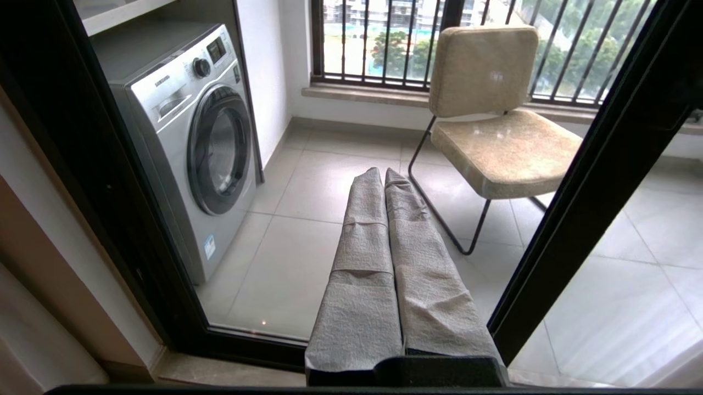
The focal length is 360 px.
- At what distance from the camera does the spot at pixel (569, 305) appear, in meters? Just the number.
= 1.394
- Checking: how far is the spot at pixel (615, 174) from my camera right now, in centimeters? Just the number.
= 51.7
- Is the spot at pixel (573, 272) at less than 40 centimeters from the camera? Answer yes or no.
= no
